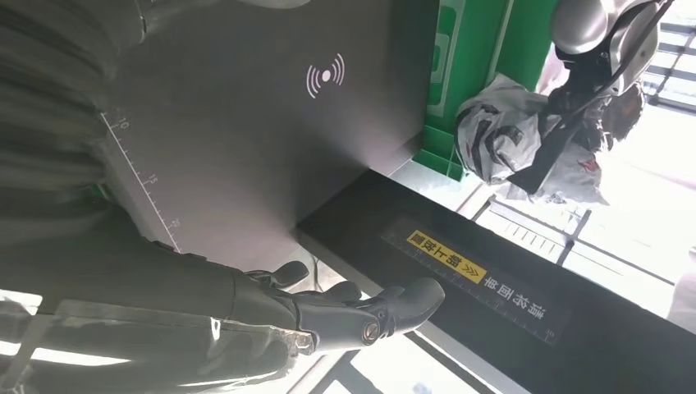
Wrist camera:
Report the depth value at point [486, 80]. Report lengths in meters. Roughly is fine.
Around 0.46 meters.
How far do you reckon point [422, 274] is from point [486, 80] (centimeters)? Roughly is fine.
Around 28 centimeters.
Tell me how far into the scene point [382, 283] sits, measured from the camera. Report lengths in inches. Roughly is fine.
Around 14 inches.
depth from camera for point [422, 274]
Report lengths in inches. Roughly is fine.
Around 14 inches.
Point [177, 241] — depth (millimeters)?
Around 292 millimeters.
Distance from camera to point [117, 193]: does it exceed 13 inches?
No.
